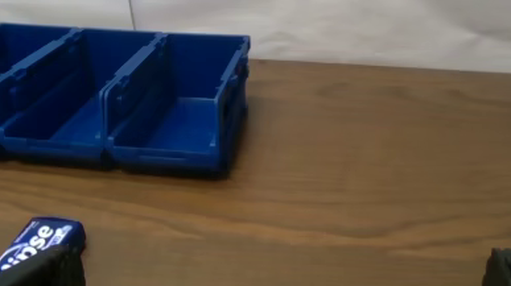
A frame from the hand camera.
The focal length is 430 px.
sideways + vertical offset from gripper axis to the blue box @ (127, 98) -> Move the gripper 14.7 centimeters left and 9.1 centimeters down.
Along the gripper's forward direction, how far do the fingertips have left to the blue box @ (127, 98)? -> Something like 26.7 centimeters.
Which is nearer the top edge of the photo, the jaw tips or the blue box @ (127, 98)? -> The blue box @ (127, 98) is closer to the top edge than the jaw tips.
